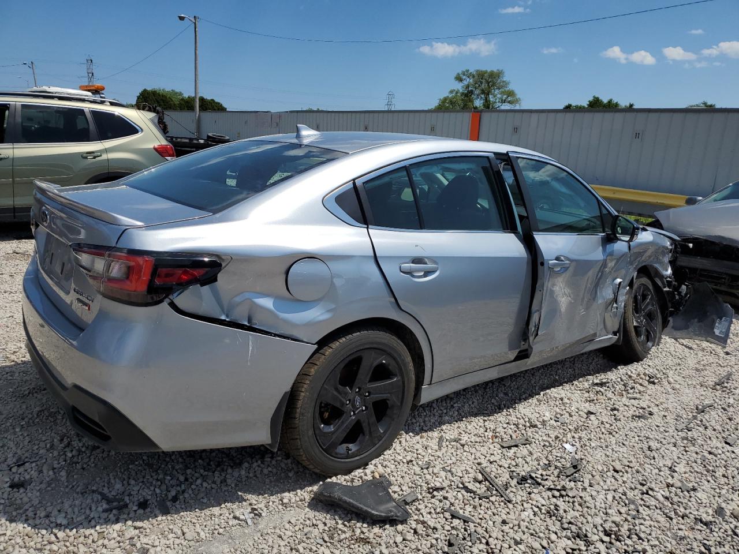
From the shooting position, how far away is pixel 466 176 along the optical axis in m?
3.39

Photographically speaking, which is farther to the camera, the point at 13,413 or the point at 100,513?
the point at 13,413

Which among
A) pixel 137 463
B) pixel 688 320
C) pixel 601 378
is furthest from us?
pixel 688 320

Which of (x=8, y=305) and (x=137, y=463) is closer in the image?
(x=137, y=463)

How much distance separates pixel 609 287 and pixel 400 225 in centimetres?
197

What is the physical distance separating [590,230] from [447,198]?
1.29 m

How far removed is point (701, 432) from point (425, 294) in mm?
2127

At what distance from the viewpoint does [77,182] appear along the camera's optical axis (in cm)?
749

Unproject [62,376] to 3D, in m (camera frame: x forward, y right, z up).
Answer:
(2.46, -1.29, -0.42)

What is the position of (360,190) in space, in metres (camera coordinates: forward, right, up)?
(2.83, -0.04, 0.42)

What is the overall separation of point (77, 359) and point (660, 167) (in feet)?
55.1

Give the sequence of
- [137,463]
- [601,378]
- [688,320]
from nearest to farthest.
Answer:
[137,463] < [601,378] < [688,320]

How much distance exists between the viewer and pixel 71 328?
2.45 meters

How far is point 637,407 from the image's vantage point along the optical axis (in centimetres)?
393

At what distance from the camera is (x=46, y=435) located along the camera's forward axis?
301cm

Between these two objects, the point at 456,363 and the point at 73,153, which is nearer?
the point at 456,363

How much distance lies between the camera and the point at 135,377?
2.22m

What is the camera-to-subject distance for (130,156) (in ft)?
25.7

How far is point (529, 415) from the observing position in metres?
3.73

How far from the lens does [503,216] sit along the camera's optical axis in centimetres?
344

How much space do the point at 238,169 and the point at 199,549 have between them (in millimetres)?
1806

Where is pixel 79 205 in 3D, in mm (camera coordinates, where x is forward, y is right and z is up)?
(2547, -1266, 311)

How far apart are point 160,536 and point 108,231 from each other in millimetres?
1275
